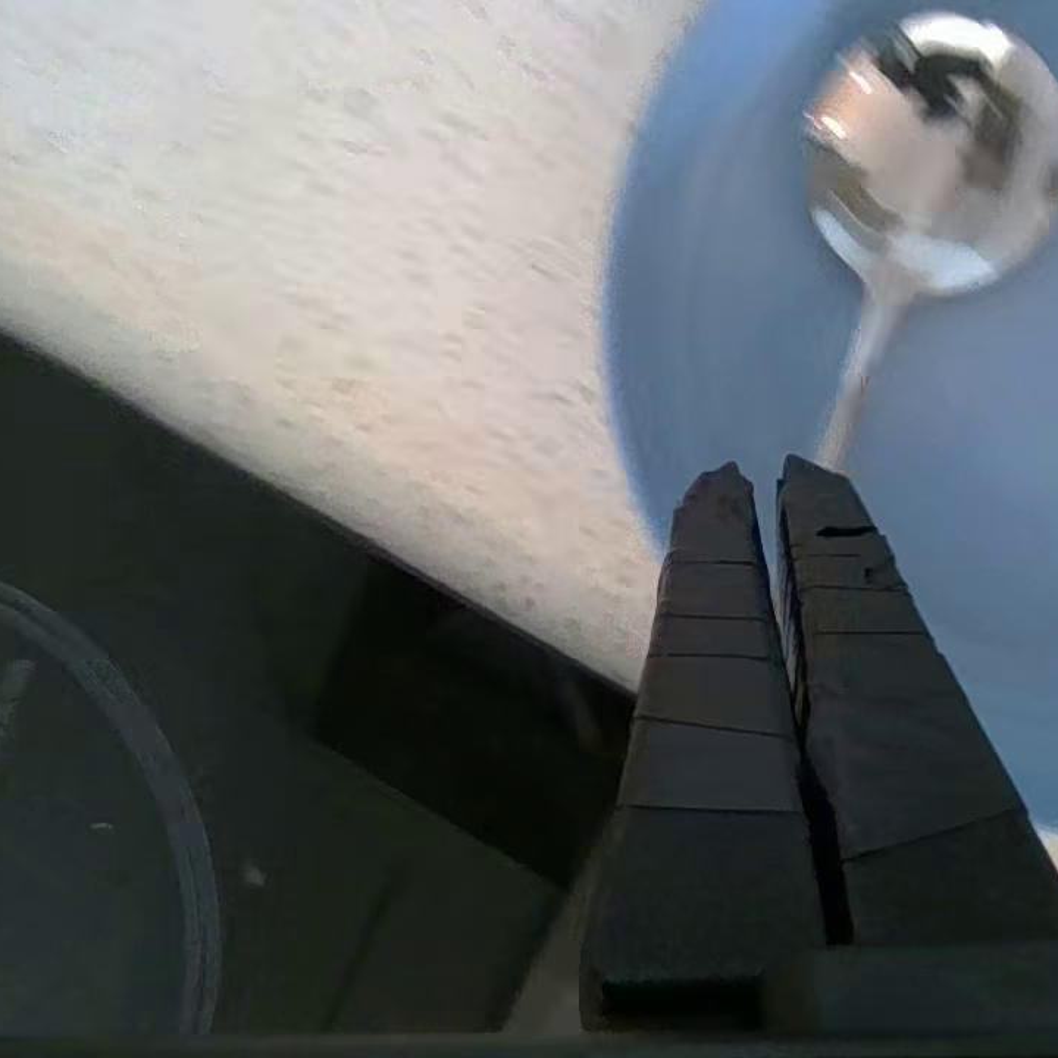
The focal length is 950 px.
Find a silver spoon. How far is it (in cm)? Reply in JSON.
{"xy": [938, 122], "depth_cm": 17.4}
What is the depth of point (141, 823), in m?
0.249
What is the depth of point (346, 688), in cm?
23.2
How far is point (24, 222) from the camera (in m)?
0.242
